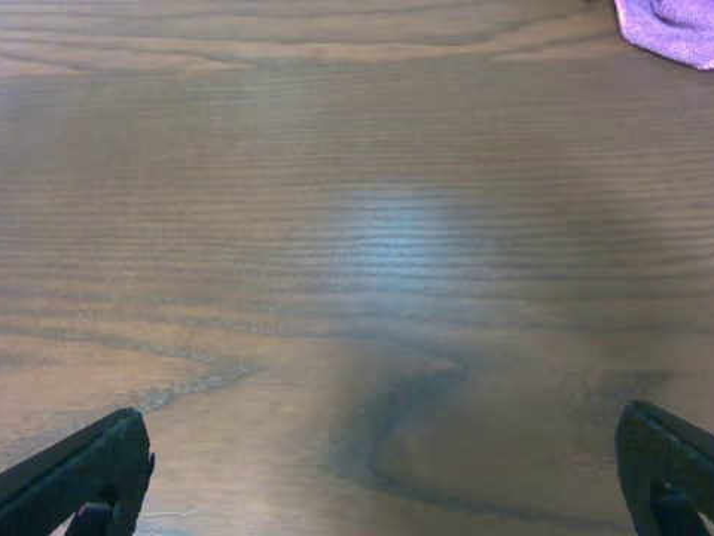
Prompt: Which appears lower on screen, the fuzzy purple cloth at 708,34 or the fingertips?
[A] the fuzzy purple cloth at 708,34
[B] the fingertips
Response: B

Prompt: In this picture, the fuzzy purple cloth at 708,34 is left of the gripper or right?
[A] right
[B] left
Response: A

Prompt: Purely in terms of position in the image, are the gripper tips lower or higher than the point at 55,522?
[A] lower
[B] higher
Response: B

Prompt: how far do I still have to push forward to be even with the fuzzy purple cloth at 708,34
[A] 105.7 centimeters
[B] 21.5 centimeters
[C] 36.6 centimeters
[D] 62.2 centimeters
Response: B

